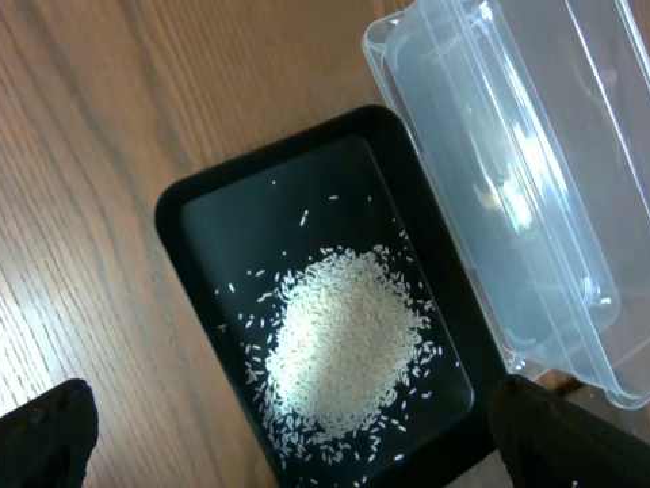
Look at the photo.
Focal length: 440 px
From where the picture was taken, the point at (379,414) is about 34.2 cm away.
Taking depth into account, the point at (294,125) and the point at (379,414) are 22.9 cm apart.
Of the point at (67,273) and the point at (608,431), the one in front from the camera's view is the point at (608,431).
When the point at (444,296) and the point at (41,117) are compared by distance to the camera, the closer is the point at (41,117).
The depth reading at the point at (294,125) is 32.6 cm.
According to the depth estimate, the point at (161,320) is 29.0 cm from the camera.
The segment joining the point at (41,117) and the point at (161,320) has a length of 15.3 cm.
